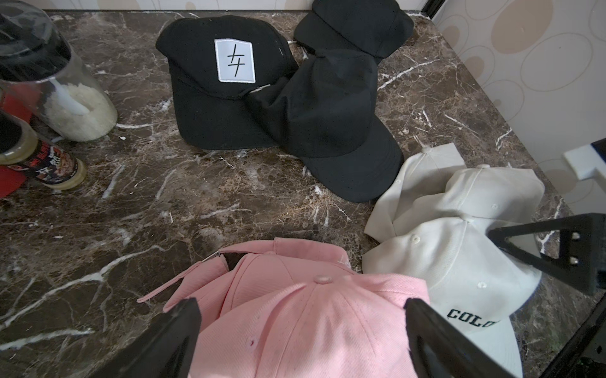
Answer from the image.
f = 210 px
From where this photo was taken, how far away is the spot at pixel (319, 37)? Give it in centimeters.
40.5
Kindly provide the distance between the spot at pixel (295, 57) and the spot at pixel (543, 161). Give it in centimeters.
63.2
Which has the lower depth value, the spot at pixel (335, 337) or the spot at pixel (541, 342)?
spot at pixel (335, 337)
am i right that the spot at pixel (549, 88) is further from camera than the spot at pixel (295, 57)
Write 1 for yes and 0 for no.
1
